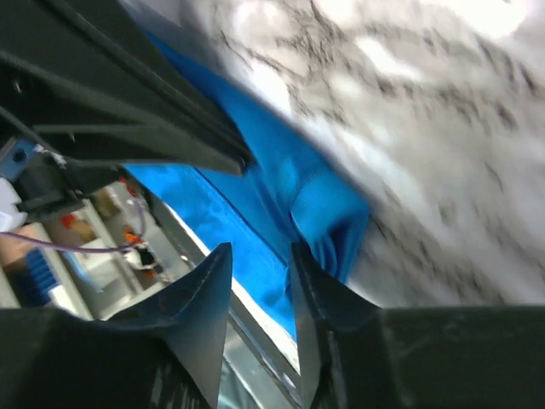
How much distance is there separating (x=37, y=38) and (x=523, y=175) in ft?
0.403

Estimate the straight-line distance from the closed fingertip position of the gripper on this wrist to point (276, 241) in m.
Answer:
0.012

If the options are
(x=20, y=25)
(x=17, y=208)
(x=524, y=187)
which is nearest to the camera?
(x=524, y=187)

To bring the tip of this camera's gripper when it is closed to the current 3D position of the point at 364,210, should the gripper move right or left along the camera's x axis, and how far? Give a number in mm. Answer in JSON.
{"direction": "right", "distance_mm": 33}

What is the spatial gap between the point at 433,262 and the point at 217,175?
119mm

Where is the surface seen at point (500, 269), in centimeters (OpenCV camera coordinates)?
(5.4, 1.5, 7.9)

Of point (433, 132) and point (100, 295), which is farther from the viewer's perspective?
point (100, 295)

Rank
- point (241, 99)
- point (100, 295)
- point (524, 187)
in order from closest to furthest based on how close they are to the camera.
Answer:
1. point (524, 187)
2. point (241, 99)
3. point (100, 295)

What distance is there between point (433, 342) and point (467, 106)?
5.1 cm

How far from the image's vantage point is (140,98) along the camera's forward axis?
107 mm

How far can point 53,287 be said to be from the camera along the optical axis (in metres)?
2.074

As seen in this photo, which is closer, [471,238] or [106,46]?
[471,238]

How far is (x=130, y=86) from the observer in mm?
106

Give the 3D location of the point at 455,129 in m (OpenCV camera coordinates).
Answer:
(0.038, -0.016, 0.069)

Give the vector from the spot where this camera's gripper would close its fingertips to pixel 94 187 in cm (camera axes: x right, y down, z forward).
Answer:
(-24.9, -4.6, 32.2)

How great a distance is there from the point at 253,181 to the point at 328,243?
0.146 feet

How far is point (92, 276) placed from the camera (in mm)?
2086

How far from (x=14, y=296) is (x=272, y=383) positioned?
223.3 cm

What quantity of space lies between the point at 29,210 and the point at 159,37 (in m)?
0.349

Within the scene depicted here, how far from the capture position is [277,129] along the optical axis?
0.376 ft

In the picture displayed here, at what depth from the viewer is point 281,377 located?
383 millimetres

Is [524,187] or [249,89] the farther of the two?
[249,89]

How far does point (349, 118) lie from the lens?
0.300 ft

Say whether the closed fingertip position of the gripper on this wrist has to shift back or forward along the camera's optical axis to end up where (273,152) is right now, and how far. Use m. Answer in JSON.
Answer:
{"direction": "back", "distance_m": 0.038}

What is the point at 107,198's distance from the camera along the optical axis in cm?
247.5

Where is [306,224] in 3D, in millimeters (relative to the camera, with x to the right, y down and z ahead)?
(10, 6, 105)

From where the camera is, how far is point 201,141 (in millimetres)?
119
